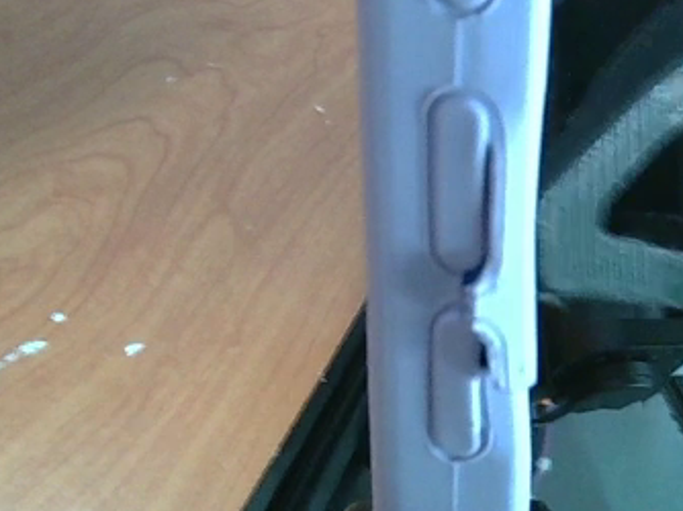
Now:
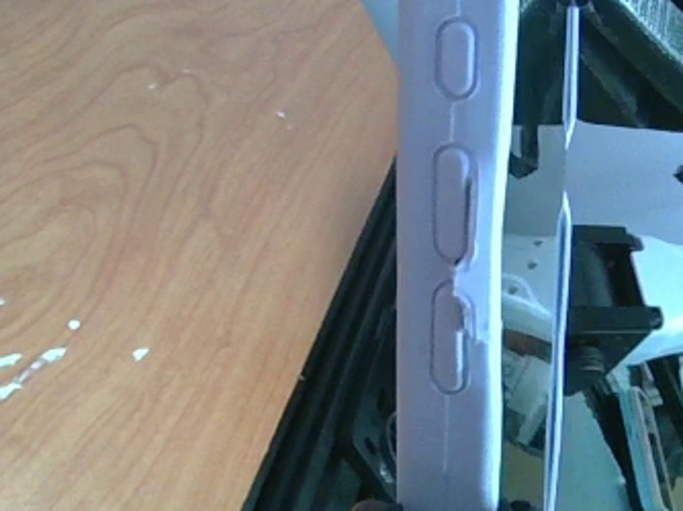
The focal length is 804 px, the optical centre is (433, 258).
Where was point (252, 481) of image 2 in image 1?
[255, 485]
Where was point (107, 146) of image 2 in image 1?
[112, 138]
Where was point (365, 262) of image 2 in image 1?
hidden
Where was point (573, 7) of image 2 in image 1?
moved
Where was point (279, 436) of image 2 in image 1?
[291, 439]
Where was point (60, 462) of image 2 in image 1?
[29, 457]
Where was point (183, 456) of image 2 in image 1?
[174, 456]
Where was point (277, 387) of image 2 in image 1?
[292, 388]
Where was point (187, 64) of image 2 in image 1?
[212, 57]
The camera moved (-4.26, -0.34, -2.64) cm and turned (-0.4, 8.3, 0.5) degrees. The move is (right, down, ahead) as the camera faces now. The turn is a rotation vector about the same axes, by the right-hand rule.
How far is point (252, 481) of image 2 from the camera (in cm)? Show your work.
In image 1: (255, 485)
Lens distortion: small
With the camera's turn undone = (255, 485) rotated by (0.4, -8.3, -0.5) degrees = (130, 491)
Shift in x = 130 - 252 = -122 px
Pixels from centre = 130 - 433 = -303 px
Depth = (focal length × move right - pixels from centre × move ahead) / shift = (804 × (-4.26) - (-303) × (-2.64)) / (-122) = (-3425.04 - 799.92) / (-122) = -4224.96 / (-122) = 34.6 cm
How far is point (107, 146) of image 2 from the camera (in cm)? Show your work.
In image 1: (112, 138)
Lens distortion: small
With the camera's turn undone = (112, 138) rotated by (0.4, -8.3, -0.5) degrees = (-34, 127)
Shift in x = -34 - 107 = -141 px
Pixels from centre = -34 - 433 = -467 px
Depth = (focal length × move right - pixels from centre × move ahead) / shift = (804 × (-4.26) - (-467) × (-2.64)) / (-141) = (-3425.04 - 1232.88) / (-141) = -4657.92 / (-141) = 33.0 cm
